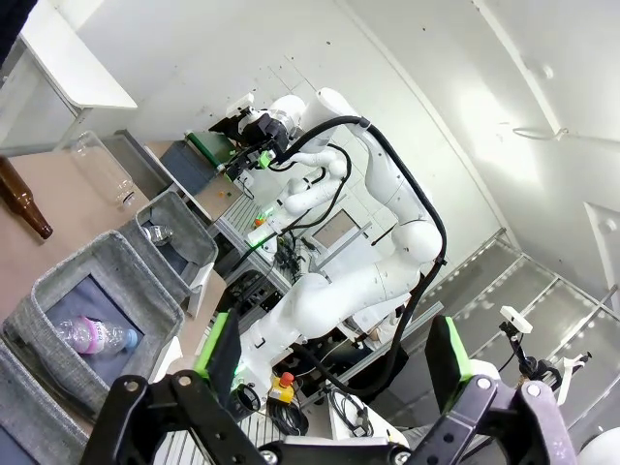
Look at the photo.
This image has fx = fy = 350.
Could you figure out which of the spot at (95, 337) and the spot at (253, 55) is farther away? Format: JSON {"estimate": "spot at (253, 55)"}
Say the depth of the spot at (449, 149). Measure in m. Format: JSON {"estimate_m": 3.35}
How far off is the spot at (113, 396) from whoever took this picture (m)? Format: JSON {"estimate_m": 0.09}
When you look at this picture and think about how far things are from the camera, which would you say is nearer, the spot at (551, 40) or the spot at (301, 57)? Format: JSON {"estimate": "spot at (551, 40)"}
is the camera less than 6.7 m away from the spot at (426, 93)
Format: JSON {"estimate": true}
